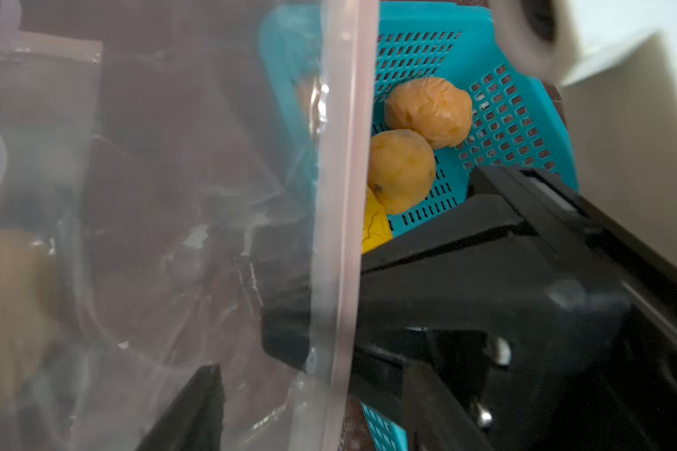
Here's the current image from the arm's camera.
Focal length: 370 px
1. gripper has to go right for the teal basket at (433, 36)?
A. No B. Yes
B
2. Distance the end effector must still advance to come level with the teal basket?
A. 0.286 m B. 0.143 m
A
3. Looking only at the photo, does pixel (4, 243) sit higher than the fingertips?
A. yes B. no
A
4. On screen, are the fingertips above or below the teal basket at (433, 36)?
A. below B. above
A
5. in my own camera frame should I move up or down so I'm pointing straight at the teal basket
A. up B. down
A
